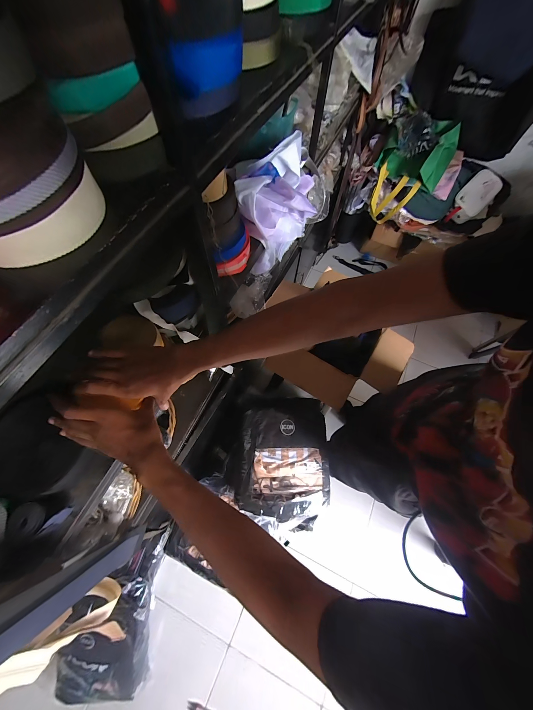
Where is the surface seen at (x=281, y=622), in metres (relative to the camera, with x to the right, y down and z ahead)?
(0.014, 0.263, 0.240)

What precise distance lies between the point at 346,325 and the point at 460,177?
67.12 inches

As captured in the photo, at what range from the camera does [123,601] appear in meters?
0.842

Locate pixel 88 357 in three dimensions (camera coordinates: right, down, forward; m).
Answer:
(-0.274, 0.003, 0.378)

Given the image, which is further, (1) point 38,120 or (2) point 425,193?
(2) point 425,193

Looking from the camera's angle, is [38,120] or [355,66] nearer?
[38,120]

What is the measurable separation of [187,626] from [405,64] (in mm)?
2534

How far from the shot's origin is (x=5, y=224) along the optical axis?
0.188m

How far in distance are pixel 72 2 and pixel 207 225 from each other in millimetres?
261

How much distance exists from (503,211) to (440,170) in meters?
0.533

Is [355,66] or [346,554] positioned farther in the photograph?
[346,554]

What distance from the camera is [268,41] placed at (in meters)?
0.387

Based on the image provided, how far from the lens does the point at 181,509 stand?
291 mm

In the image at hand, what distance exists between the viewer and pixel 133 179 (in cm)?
27.9

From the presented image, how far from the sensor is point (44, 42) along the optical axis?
178 millimetres

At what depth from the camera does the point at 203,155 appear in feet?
1.028

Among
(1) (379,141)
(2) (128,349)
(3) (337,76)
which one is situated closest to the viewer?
(2) (128,349)

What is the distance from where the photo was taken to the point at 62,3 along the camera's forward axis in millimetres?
173

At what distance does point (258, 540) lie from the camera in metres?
0.279

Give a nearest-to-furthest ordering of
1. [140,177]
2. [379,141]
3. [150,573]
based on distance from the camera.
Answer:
[140,177]
[150,573]
[379,141]

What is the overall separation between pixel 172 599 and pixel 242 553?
1215 mm

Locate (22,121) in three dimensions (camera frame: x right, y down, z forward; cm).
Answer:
(-18.5, -17.7, 18.6)

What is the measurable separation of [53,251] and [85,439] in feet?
0.846
